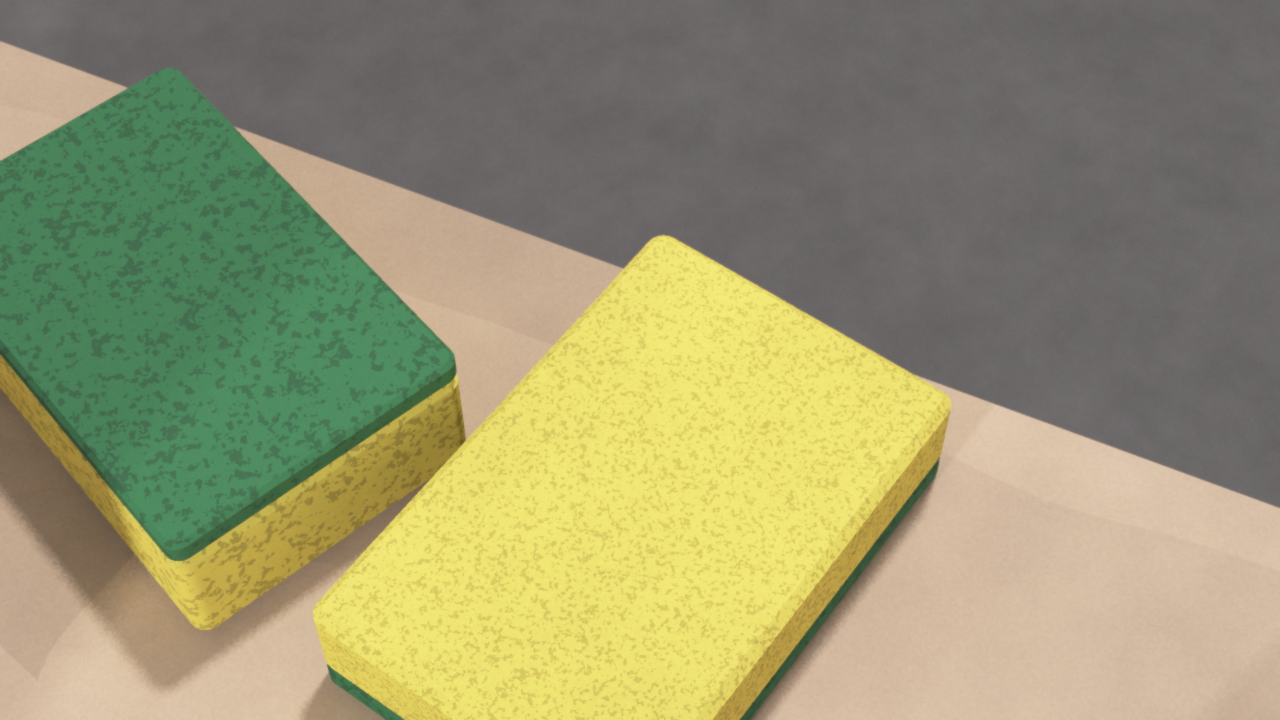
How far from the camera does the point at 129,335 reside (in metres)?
0.39

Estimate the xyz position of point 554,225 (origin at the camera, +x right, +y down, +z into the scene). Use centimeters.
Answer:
(-6.1, -9.7, 149.2)

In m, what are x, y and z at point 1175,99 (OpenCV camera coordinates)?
(0.402, -0.196, 1.558)

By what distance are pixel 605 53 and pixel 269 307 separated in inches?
47.81

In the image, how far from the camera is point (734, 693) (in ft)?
1.18

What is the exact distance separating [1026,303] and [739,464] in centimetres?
109.9

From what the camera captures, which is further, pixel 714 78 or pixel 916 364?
pixel 714 78

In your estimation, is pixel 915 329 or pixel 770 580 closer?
pixel 770 580

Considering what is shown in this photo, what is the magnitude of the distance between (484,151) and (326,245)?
44.80 inches

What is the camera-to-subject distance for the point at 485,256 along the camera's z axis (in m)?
0.44

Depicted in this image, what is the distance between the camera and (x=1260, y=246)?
4.852 ft

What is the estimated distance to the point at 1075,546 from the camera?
403mm

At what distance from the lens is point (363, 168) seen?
1524mm

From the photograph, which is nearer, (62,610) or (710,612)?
(710,612)

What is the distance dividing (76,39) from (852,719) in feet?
4.40

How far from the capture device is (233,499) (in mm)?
371

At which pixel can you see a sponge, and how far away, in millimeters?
(641, 514), 377 millimeters

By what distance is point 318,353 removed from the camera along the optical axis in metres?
0.39
